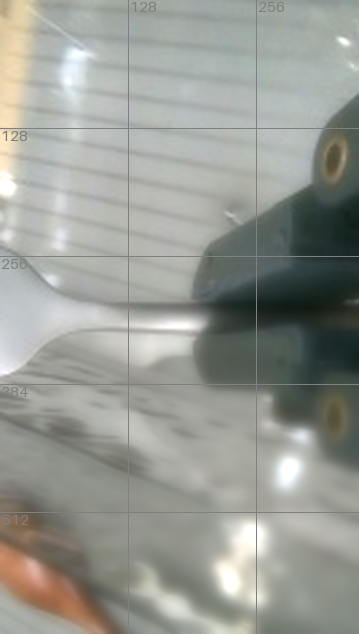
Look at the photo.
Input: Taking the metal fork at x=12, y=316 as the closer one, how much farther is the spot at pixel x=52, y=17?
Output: ~16.6 centimetres
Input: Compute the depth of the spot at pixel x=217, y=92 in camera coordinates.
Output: ~22.3 centimetres
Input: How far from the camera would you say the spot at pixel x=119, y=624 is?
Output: ~25.3 centimetres
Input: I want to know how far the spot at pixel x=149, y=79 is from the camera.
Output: ~23.5 centimetres
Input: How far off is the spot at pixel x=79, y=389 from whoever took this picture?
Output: ~21.8 centimetres
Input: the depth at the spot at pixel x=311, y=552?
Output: ~20.8 centimetres
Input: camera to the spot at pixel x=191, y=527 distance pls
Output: ~20.9 centimetres
